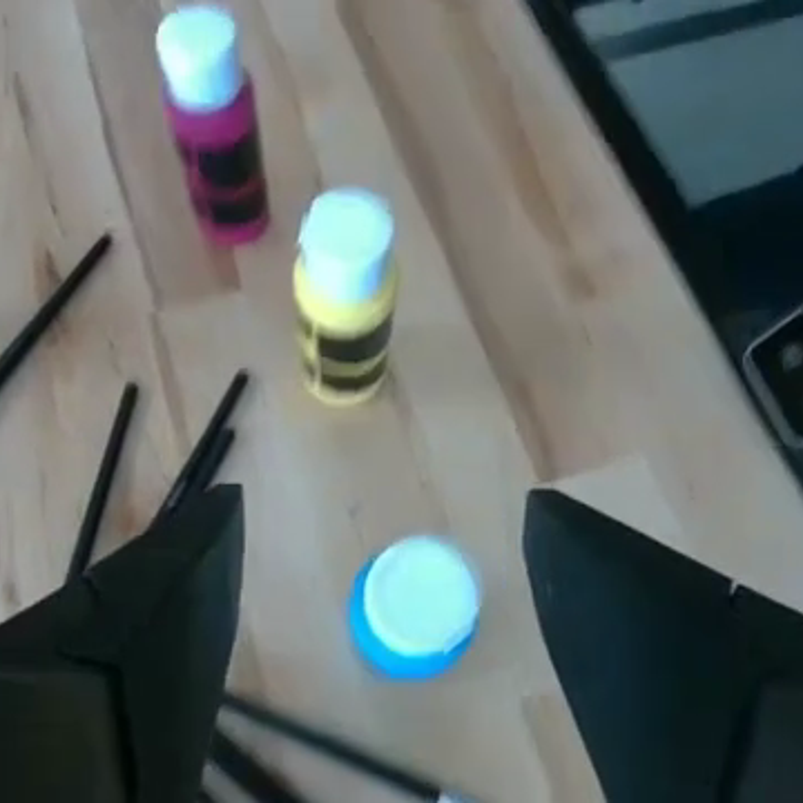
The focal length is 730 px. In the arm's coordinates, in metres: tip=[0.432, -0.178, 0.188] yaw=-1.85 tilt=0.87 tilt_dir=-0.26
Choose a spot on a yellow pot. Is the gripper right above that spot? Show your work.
Yellow pot: pixel (344, 295)
Spot straight below the gripper: (375, 633)
Error right in the image ~ -0.007 m
Error up in the image ~ 0.100 m
Image right, in the arm's axes = (cos(yaw), sin(yaw)) = (cos(-1.85), sin(-1.85)) = (-0.276, -0.961)
Image up, in the arm's axes = (-sin(yaw), cos(yaw)) = (0.961, -0.276)
Move = error right * image right + error up * image up = -0.007 * (-0.276, -0.961) + 0.100 * (0.961, -0.276) = (0.098, -0.021) m
Target = tip + move = (0.432, -0.178) + (0.098, -0.021) = (0.530, -0.199) m
Distance to move = sqrt(0.098**2 + (-0.021)**2) = 0.100 m
Lined up (within 0.02 m)? 0.100 >= 0.02, so no
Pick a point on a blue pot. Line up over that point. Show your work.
Blue pot: pixel (415, 603)
Spot straight below the gripper: (375, 633)
Error right in the image ~ 0.009 m
Error up in the image ~ 0.007 m
Image right, in the arm's axes = (cos(yaw), sin(yaw)) = (cos(-1.85), sin(-1.85)) = (-0.276, -0.961)
Image up, in the arm's axes = (-sin(yaw), cos(yaw)) = (0.961, -0.276)
Move = error right * image right + error up * image up = 0.009 * (-0.276, -0.961) + 0.007 * (0.961, -0.276) = (0.004, -0.011) m
Target = tip + move = (0.432, -0.178) + (0.004, -0.011) = (0.436, -0.189) m
Distance to move = sqrt(0.004**2 + (-0.011)**2) = 0.012 m
Lined up before moving (within 0.02 m)? 0.012 < 0.02, so yes
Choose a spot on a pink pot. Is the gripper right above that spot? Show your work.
Pink pot: pixel (213, 134)
Spot straight below the gripper: (375, 633)
Error right in the image ~ -0.052 m
Error up in the image ~ 0.175 m
Image right, in the arm's axes = (cos(yaw), sin(yaw)) = (cos(-1.85), sin(-1.85)) = (-0.276, -0.961)
Image up, in the arm's axes = (-sin(yaw), cos(yaw)) = (0.961, -0.276)
Move = error right * image right + error up * image up = -0.052 * (-0.276, -0.961) + 0.175 * (0.961, -0.276) = (0.183, 0.002) m
Target = tip + move = (0.432, -0.178) + (0.183, 0.002) = (0.615, -0.176) m
Distance to move = sqrt(0.183**2 + 0.002**2) = 0.183 m
Lined up (within 0.02 m)? 0.183 >= 0.02, so no
